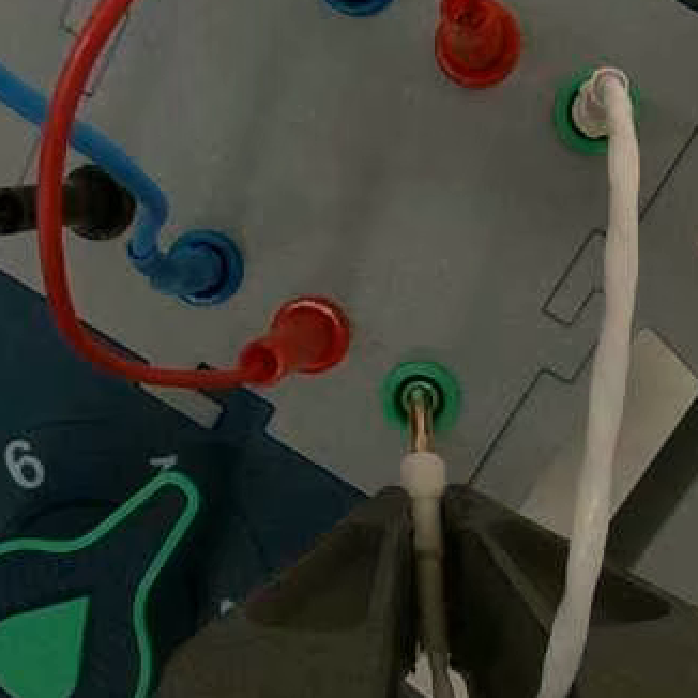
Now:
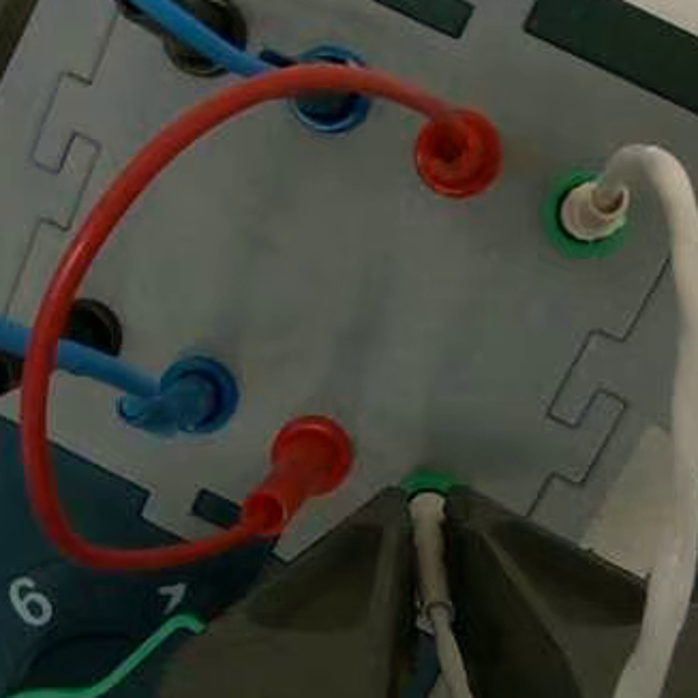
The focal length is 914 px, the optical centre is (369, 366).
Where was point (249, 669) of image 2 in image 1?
on the gripper
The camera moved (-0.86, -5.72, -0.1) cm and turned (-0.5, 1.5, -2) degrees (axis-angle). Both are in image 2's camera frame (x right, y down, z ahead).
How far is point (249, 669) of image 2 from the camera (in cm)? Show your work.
Match in image 1: it moves with the camera, so can't triangulate
Depth: about 7.9 cm
